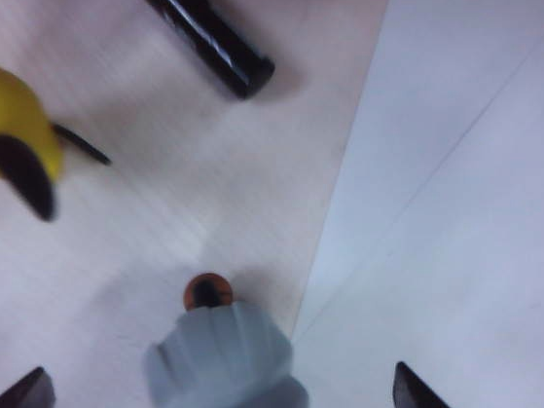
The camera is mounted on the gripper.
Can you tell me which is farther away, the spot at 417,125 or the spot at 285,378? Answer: the spot at 417,125
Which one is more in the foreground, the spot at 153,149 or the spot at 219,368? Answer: the spot at 219,368
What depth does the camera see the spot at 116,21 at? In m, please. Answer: 0.167 m
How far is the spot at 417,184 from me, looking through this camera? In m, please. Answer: 0.166 m
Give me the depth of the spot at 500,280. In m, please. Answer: 0.164 m
